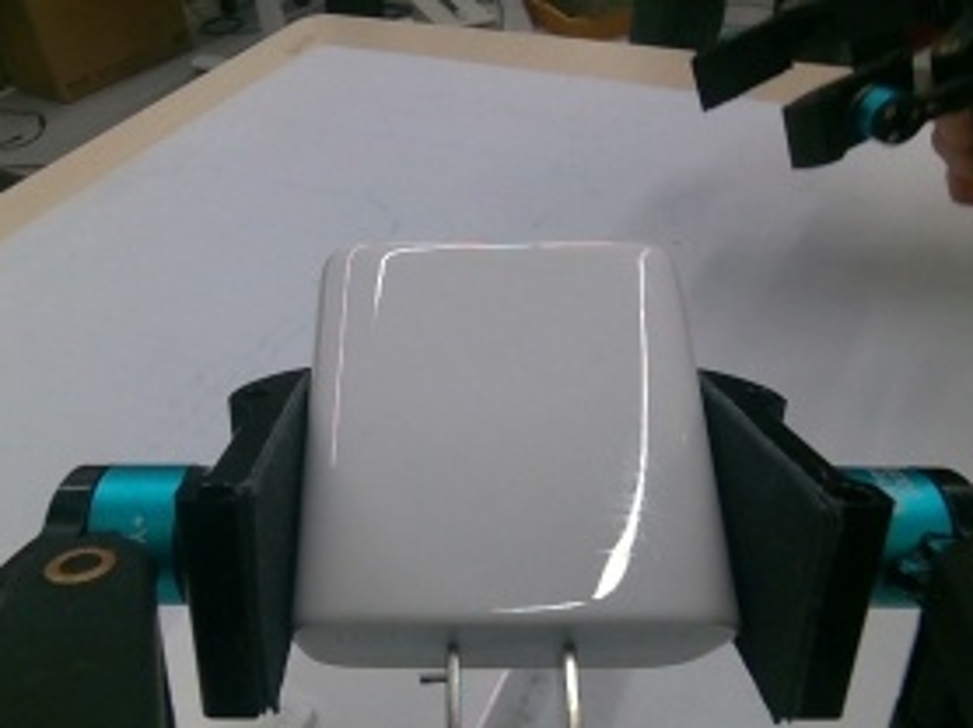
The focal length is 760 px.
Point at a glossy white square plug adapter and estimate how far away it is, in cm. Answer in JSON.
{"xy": [516, 530], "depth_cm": 7.2}
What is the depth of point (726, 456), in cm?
7.8
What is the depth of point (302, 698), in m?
0.187
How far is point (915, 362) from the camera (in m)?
0.296
